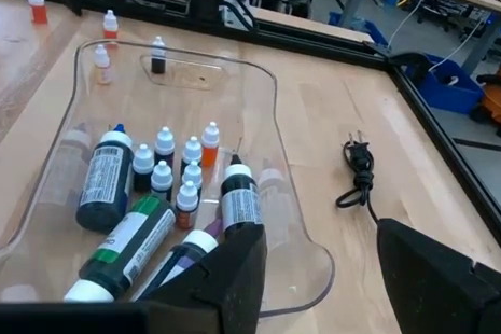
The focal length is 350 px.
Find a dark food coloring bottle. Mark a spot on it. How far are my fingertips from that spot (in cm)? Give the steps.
Where the fingertips would meet: at (322, 233), depth ≈ 10.9 cm
Dark food coloring bottle: at (111, 268), depth ≈ 22.8 cm
Ahead = object depth − fingertip depth = 22.8 − 10.9 = 11.9 cm
Right of the fingertips ≈ -12.7 cm
Down from the fingertips ≈ 4.4 cm
Straight-line distance = √(ahead² + right² + down²) = √(11.9² + (-12.7)² + 4.4²) = 18.0 cm
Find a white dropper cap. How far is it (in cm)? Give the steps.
Location: (164, 147)
Edges: (164, 126), (164, 154)
Span in pixels = 154 − 126 = 28 px
Physical span ≈ 2.6 cm
Depth = focal length × physical span / span in pixels = 350 × 2.6 / 28 = 32.5 cm
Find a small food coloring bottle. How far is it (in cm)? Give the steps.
Location: (209, 138)
Edges: (210, 122), (210, 166)
Span in pixels = 166 − 122 = 44 px
Physical span ≈ 4.6 cm
Depth = focal length × physical span / span in pixels = 350 × 4.6 / 44 = 36.6 cm
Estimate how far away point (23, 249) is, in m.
0.252
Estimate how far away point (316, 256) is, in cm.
32.3
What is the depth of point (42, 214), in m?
0.275
